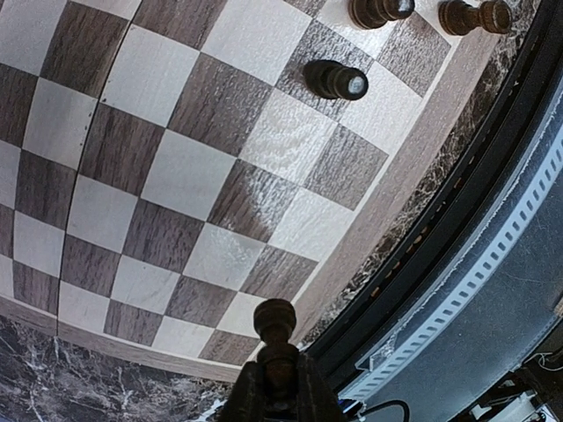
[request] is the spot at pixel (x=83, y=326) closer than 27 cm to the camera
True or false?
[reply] True.
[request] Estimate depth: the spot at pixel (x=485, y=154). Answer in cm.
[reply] 16.6 cm, roughly.
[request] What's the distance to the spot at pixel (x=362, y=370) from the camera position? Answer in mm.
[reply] I'd estimate 250 mm.
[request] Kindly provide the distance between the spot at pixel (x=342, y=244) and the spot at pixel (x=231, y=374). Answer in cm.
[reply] About 11.6 cm, straight-line.
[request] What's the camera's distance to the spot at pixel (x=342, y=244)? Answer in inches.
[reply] Estimated at 5.7 in.
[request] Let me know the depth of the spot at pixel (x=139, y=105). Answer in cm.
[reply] The camera is 9.7 cm from the spot at pixel (x=139, y=105).
